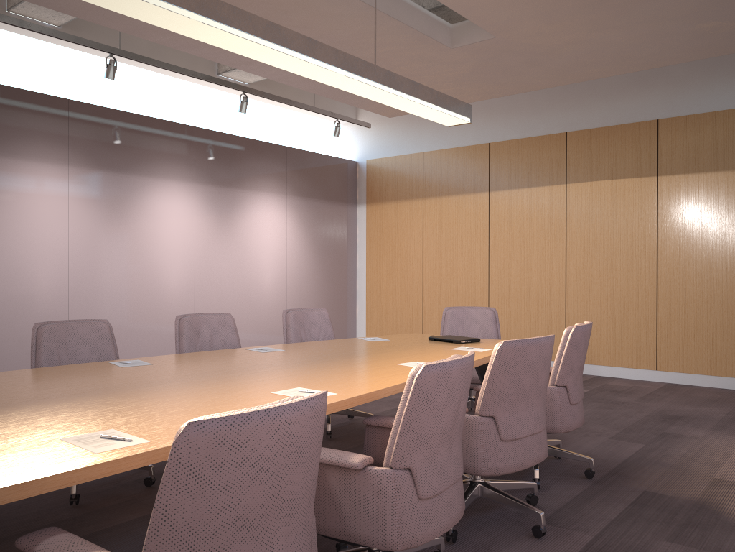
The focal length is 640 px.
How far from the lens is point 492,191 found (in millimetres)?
8713

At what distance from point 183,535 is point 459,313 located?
4517 mm

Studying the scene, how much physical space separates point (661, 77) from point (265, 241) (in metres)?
5.30

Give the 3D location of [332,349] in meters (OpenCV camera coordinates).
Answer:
(-0.23, 0.48, 4.18)

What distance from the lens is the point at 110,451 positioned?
70.4 inches

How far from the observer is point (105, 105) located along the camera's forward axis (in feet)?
23.7

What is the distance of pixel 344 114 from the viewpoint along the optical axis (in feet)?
32.7

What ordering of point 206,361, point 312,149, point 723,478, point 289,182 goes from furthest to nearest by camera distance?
point 312,149
point 289,182
point 723,478
point 206,361

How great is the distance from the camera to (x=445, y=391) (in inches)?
86.8

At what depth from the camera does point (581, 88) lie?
7.95 meters

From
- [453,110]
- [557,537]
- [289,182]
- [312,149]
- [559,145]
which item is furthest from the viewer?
[312,149]

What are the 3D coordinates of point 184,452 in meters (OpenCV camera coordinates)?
(-0.38, 0.36, 1.31)

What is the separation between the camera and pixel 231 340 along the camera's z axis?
4.72m

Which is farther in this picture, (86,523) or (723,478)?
(723,478)

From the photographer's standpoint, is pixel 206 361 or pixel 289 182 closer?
pixel 206 361

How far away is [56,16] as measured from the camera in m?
6.23

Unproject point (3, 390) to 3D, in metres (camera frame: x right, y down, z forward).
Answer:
(-1.55, 0.49, 2.71)

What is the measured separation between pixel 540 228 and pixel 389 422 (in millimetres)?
6095

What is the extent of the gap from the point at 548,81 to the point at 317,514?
5.09 metres

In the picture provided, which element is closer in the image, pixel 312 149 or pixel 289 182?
pixel 289 182

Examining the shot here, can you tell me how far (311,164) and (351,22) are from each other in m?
4.76

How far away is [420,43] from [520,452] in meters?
3.44

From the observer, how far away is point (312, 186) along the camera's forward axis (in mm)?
9420
